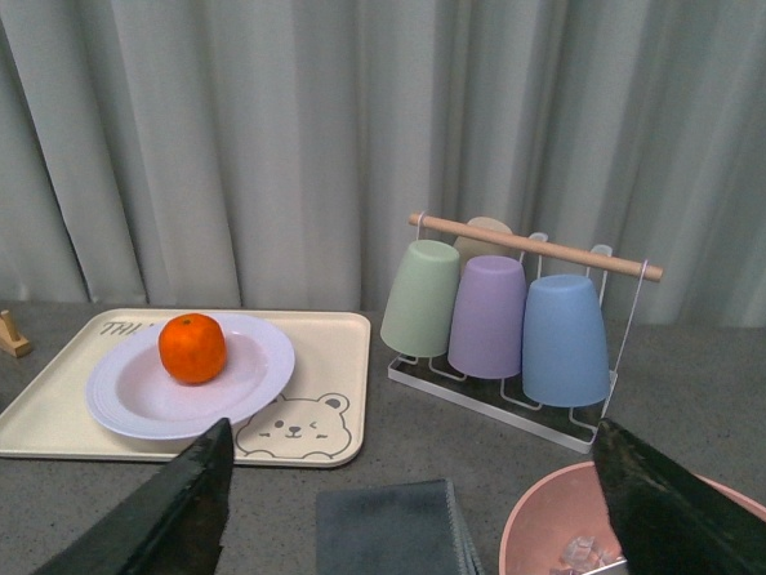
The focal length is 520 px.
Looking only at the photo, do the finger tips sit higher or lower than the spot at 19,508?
Higher.
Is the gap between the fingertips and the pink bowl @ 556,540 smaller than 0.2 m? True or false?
False.
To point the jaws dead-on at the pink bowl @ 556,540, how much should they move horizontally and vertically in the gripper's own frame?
Right: 0.130 m and down: 0.251 m.
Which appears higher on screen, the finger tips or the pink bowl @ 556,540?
The finger tips.
